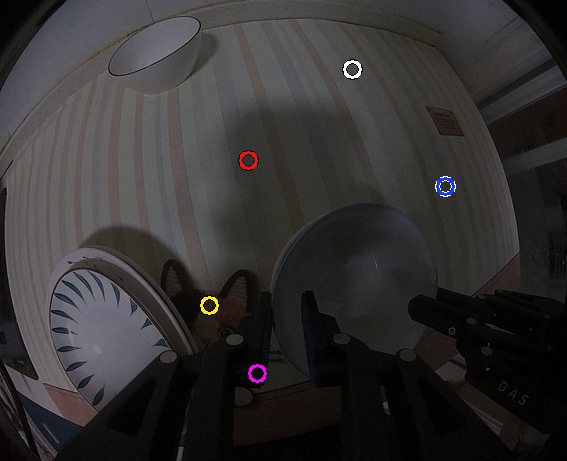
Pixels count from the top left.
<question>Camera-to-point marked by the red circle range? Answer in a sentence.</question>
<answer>The camera is 0.188 meters from the point marked by the red circle.</answer>
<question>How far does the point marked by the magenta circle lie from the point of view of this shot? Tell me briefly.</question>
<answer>The depth is 0.064 meters.</answer>
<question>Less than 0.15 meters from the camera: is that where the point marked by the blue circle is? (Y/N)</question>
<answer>N</answer>
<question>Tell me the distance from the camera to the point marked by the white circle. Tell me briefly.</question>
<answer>Estimated at 0.206 meters.</answer>
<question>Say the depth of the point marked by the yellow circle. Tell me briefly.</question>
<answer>0.179 meters or so.</answer>
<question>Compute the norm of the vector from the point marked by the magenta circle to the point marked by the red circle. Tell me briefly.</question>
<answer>They're about 0.174 meters apart.</answer>
